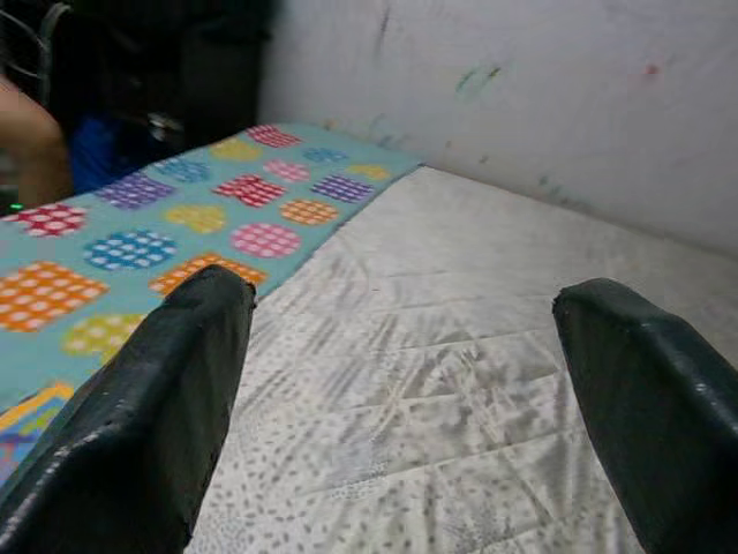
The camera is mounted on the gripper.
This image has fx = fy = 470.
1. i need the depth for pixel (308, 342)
Approximately 65.5 centimetres.
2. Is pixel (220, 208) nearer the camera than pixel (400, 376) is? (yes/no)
no
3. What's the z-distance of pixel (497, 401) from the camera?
Around 61.9 centimetres.
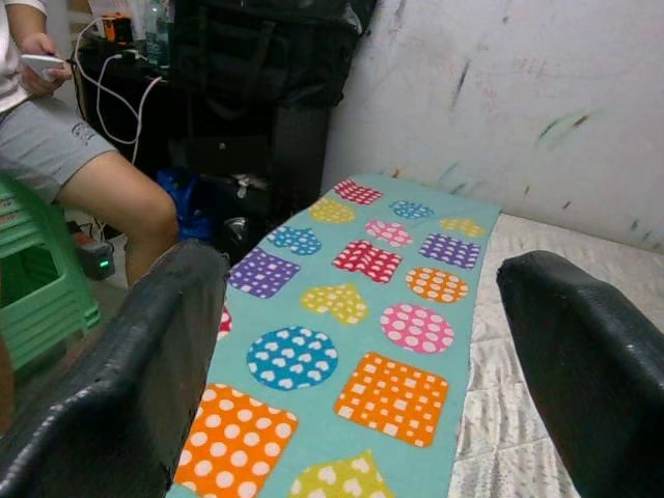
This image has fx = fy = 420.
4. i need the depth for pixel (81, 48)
Approximately 119.0 centimetres.
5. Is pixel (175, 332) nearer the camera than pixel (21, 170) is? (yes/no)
yes
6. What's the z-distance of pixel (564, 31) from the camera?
Around 108.8 centimetres.
